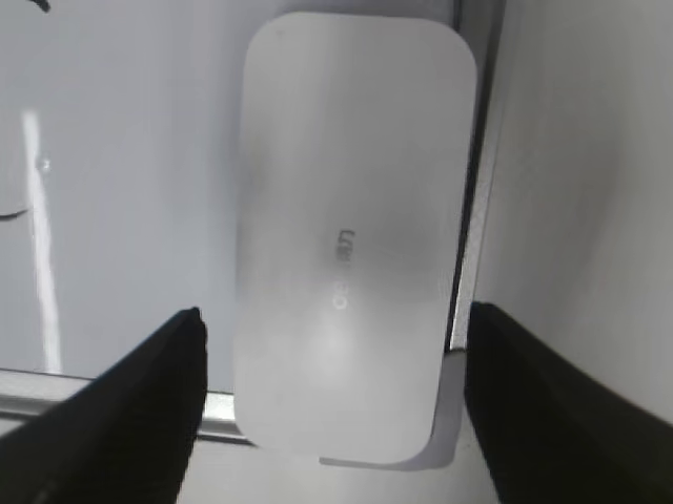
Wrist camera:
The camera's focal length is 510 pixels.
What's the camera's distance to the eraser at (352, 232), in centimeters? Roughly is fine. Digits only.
15
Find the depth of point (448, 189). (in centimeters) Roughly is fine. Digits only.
15
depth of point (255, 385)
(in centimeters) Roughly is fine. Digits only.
16
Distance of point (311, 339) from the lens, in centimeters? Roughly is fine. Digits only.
15
